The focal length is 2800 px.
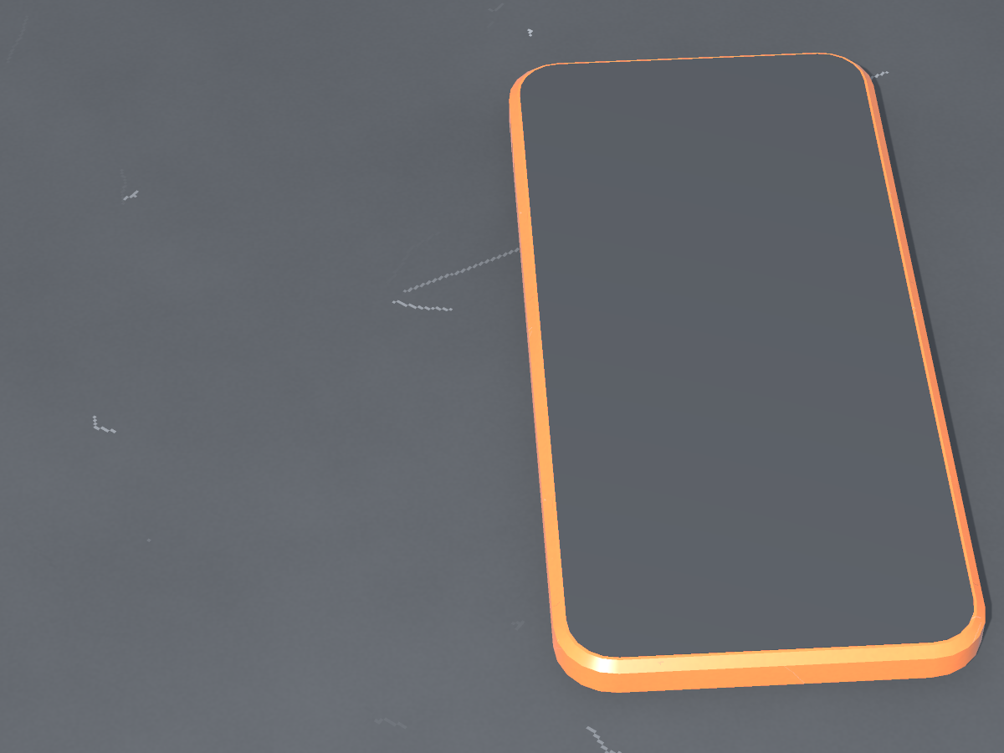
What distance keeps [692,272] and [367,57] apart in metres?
0.09

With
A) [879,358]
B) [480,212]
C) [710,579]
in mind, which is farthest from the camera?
[480,212]

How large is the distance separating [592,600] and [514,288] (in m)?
0.08

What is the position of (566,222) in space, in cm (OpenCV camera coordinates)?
(1.1, -2.7, 49.5)

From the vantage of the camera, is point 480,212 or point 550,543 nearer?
point 550,543

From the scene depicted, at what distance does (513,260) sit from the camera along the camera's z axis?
50.0 centimetres

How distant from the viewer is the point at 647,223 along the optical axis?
0.49 metres

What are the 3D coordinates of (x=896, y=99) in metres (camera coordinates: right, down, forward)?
(0.075, -0.052, 0.528)

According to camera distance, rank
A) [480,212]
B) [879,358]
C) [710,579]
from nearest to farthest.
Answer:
[710,579] < [879,358] < [480,212]

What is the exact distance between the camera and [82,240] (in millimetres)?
504

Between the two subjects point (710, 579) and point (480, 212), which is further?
point (480, 212)

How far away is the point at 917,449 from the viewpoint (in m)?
0.46

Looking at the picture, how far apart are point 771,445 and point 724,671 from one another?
0.148ft

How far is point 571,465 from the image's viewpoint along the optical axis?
45.7 cm

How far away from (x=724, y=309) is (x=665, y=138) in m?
0.04

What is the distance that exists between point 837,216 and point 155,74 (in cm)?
13.5

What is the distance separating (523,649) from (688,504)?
0.119ft

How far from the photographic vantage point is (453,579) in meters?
0.45

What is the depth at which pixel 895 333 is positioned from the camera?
1.564 feet

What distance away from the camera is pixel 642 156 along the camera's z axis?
506mm

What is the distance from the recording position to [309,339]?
48.8 centimetres

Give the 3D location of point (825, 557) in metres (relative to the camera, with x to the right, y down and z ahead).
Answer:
(0.051, 0.029, 0.444)
